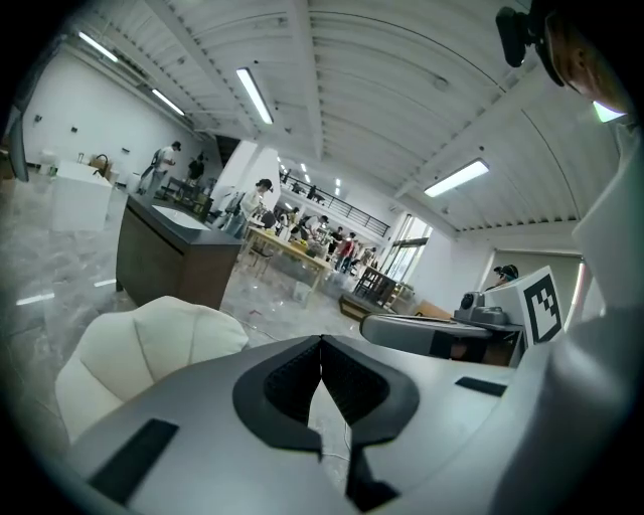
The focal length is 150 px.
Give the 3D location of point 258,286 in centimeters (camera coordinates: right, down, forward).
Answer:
(-93.2, 43.8, 216.9)

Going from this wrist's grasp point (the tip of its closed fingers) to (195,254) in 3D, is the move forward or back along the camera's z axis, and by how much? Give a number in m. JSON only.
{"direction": "forward", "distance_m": 0.491}

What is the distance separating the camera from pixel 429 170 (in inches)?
74.52

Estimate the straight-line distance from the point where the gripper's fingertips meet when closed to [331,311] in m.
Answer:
2.720

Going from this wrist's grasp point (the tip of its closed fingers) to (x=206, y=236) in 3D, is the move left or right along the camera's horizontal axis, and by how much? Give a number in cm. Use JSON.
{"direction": "left", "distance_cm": 63.0}

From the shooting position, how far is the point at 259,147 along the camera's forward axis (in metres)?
3.176

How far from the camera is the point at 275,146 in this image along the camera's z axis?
123.37 inches

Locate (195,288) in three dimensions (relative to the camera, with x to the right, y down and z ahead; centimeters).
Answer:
(-67.7, 17.0, 68.5)

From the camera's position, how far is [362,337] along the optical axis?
2164mm

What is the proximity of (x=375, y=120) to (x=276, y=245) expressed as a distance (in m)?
2.312

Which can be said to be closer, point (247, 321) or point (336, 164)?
point (247, 321)

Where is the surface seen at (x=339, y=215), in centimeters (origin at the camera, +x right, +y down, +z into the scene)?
(55.5, -119.2, 427.6)

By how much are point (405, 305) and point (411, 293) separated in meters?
0.379

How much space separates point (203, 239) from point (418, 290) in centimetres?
454.1

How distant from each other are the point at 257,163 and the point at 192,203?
81.26 inches

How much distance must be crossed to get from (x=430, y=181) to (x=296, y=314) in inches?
120.48

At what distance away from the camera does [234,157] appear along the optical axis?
11.242 feet

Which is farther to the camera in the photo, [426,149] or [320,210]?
[320,210]

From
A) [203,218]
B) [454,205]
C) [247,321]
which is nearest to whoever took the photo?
[203,218]

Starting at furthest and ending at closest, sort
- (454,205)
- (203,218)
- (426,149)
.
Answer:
(454,205) > (426,149) > (203,218)

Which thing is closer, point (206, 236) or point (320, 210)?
point (206, 236)

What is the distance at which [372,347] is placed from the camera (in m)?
0.078

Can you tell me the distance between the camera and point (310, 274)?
3529mm

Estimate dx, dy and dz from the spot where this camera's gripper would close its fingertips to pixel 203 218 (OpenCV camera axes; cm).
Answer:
(-87.0, -33.8, 84.0)

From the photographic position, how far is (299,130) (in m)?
2.574

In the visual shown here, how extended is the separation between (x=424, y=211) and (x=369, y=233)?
160.4cm

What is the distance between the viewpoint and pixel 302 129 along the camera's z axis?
2.511m
